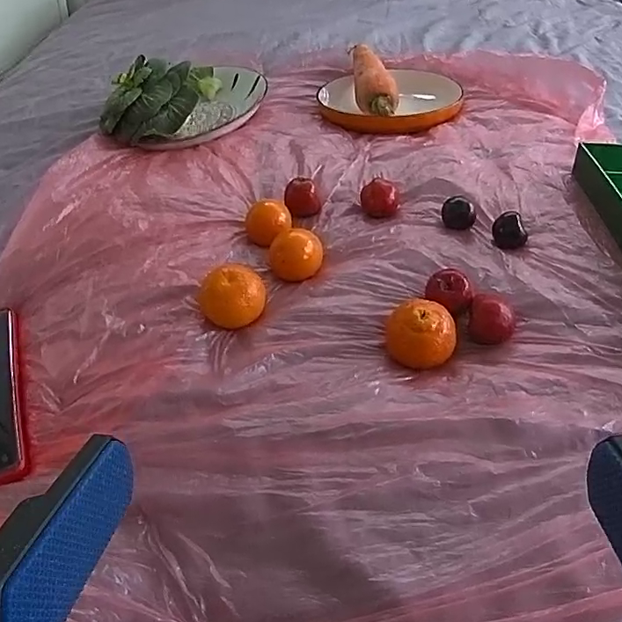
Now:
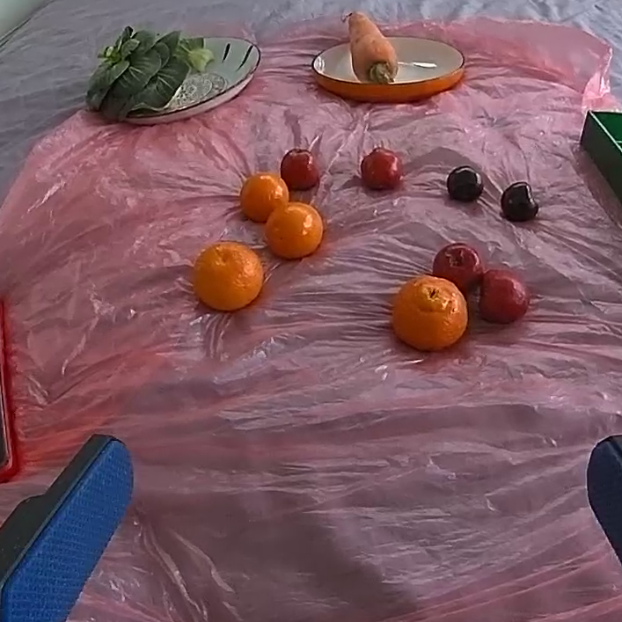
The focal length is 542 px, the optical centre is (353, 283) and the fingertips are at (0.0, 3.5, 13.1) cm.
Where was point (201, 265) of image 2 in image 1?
[208, 285]
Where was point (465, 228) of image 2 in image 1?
[457, 255]
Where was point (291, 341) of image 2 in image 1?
[290, 358]
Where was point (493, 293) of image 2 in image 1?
[482, 316]
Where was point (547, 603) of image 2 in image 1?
[524, 603]
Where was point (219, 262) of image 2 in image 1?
[225, 283]
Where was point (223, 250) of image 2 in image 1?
[229, 271]
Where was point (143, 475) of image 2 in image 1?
[147, 477]
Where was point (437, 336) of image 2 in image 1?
[427, 355]
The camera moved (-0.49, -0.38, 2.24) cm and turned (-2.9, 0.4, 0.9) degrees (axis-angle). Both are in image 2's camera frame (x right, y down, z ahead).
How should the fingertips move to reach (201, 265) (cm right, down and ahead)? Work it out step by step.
Match in image 1: (208, 285)
Lens distortion: small
Without the rotation = (208, 285) rotated by (2.9, -0.4, -0.9) degrees = (204, 260)
Disparity in y = 260 - 265 = -5 px, too small to triangulate
Depth ~ 33.2 cm
Right of the camera ~ -9.6 cm
Down from the camera ~ -1.2 cm
From the fingertips = (right, down, depth) - fingertips = (-9.6, -1.2, 33.2) - (0.0, 3.5, 13.1) = (-9.6, -4.7, 20.1) cm
Would the fingertips close on that exact spot? no
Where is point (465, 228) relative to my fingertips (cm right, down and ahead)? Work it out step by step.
Match in image 1: (457, 255)
Lens distortion: too large to triangulate
Depth ~ 37.5 cm
Right of the camera ~ 7.9 cm
Down from the camera ~ -3.9 cm
From the fingertips = (right, down, depth) - fingertips = (7.9, -3.9, 37.5) - (0.0, 3.5, 13.1) = (7.9, -7.4, 24.4) cm
Would the fingertips close on that exact spot? no
